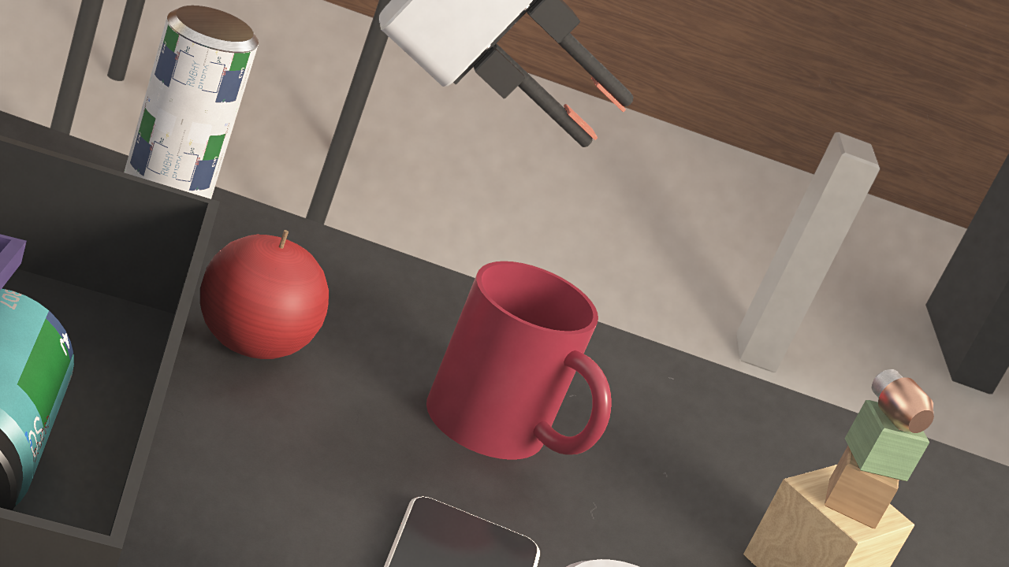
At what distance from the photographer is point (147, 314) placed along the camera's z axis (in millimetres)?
899

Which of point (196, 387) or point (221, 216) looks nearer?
point (196, 387)

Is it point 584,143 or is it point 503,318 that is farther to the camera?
point 584,143

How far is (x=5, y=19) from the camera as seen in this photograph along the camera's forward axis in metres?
2.739

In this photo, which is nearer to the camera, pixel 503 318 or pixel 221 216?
pixel 503 318

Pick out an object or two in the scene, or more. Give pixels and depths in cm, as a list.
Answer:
- can (192, 99): 92.9 cm
- plug (902, 402): 83.8 cm

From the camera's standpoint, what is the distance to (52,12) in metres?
2.830

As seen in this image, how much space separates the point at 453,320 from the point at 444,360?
0.364ft

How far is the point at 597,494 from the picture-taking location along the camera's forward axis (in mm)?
908

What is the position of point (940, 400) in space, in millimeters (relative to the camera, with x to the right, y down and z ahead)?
(726, 195, 2741)

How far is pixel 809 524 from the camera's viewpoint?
2.865 ft

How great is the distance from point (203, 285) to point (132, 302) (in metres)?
0.048

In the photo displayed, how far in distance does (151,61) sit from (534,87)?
1880mm

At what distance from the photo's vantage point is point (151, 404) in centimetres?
70.5

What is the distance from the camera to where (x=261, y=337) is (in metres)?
0.873

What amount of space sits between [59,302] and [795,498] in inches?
16.01

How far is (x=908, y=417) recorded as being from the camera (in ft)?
2.743

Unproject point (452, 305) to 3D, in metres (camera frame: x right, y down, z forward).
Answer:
(-0.033, 0.014, 1.036)
